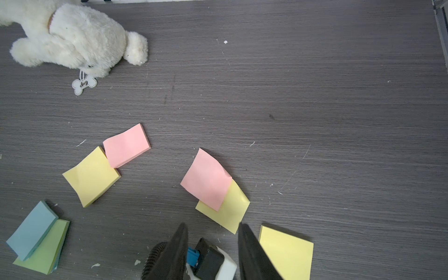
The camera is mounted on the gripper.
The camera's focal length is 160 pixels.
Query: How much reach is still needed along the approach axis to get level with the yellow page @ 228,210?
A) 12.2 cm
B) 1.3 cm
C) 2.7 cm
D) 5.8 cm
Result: A
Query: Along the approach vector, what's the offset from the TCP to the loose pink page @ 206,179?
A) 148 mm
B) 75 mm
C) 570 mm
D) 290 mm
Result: A
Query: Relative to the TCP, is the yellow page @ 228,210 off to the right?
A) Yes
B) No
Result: A
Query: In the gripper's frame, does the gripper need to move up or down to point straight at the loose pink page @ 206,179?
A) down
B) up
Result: A
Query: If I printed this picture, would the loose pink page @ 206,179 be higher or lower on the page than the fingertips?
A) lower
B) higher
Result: B
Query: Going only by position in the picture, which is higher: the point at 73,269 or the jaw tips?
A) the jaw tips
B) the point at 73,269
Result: A
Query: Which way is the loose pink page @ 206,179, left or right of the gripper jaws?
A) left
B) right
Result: A
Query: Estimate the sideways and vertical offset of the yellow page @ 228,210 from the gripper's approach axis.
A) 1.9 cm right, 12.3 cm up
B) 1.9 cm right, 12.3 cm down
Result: B
